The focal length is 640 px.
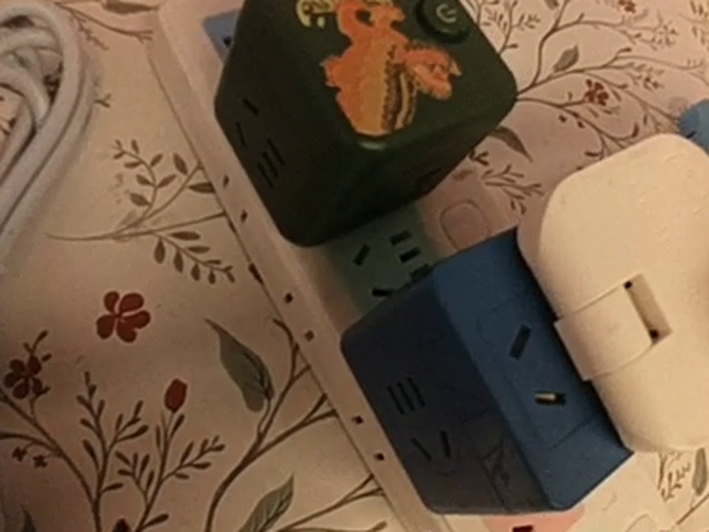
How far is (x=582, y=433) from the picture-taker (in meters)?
0.126

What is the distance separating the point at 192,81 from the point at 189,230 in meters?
0.048

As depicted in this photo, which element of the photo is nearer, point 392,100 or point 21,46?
point 392,100

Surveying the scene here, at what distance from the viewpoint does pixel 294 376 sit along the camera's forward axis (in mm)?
202

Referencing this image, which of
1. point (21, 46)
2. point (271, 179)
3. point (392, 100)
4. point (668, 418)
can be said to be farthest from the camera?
point (21, 46)

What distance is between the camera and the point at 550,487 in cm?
12.0

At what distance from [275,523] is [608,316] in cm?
12.0

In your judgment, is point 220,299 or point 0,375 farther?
point 220,299

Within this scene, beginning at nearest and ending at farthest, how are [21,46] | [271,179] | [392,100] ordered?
[392,100]
[271,179]
[21,46]

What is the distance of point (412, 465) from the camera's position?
0.538ft

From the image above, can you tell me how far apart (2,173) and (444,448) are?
6.00 inches

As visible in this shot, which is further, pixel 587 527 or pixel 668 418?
pixel 587 527

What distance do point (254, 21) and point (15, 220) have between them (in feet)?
0.305

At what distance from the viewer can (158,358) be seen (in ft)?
0.621

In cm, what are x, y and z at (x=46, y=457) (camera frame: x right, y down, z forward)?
(-9.1, 5.6, 16.8)

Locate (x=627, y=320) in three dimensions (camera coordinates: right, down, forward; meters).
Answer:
(0.055, 0.011, 0.120)

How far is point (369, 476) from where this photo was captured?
19.9 centimetres

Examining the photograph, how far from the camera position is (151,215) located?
202 mm

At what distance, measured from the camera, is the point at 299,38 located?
135 mm

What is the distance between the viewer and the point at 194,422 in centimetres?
18.7

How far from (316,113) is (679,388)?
9.5 cm

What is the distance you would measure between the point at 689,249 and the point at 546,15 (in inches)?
8.72

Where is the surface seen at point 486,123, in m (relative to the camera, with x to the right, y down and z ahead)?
(0.032, -0.035, 0.152)
